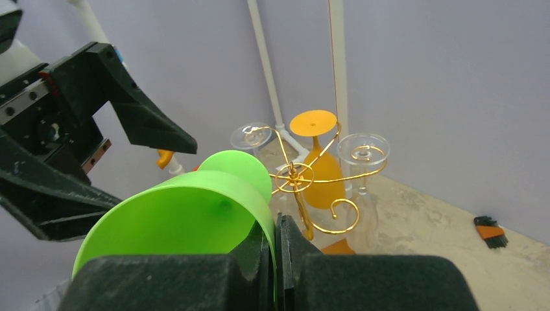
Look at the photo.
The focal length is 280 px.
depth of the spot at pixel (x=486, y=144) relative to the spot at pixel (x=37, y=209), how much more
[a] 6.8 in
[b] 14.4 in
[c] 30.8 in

b

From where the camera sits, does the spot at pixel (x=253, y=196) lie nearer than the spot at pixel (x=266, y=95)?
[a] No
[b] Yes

b

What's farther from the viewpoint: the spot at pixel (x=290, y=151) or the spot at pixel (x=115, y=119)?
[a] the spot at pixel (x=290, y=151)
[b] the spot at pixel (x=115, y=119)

a

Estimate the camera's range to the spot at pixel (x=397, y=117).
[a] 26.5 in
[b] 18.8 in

a

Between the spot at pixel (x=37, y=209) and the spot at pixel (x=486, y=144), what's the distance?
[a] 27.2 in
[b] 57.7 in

a

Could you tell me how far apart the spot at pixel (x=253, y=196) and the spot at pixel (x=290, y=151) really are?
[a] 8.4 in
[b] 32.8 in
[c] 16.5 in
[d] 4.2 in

b

